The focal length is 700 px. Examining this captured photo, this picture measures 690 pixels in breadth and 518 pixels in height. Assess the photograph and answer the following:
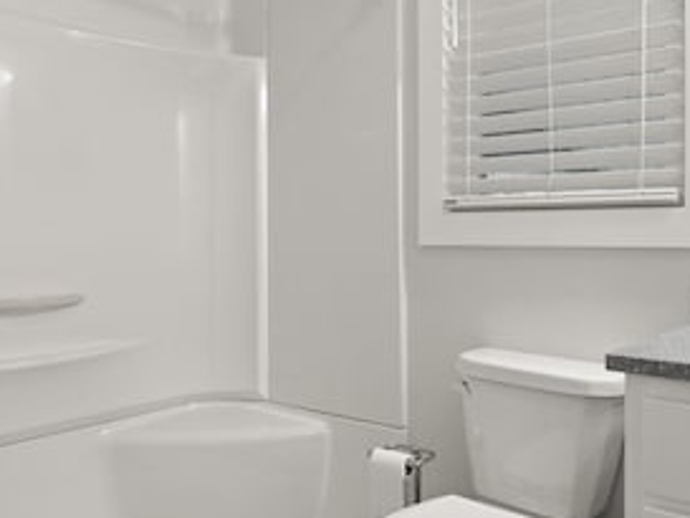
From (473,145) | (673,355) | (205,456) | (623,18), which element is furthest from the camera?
(205,456)

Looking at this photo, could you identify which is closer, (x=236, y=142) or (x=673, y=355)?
(x=673, y=355)

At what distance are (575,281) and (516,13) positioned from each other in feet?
2.35

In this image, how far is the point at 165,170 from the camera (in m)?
2.35

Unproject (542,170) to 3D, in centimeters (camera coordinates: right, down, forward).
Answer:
(52, -23, 175)

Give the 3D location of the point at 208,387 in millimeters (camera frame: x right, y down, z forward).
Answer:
(-449, 438, 2462)

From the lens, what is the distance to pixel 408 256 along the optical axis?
2.05 meters

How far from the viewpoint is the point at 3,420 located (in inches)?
80.4

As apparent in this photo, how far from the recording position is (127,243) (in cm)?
228

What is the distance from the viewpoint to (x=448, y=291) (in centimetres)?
196

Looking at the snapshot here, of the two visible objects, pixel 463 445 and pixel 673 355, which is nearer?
pixel 673 355

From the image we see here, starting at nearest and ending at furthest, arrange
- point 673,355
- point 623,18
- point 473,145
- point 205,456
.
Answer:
point 673,355 → point 623,18 → point 473,145 → point 205,456

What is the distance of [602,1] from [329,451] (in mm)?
1520

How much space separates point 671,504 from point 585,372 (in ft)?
1.48

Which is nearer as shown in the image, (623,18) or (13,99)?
(623,18)

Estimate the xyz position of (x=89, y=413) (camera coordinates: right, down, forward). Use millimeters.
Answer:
(-753, 463, 2218)

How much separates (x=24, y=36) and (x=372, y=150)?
39.9 inches

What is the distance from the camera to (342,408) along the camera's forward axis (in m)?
2.22

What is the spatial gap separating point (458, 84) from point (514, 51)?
0.62 feet

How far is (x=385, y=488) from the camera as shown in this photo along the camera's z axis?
1869 millimetres

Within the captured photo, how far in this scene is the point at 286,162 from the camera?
2.39 m

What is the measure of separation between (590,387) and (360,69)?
1.20m

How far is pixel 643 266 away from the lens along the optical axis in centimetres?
157
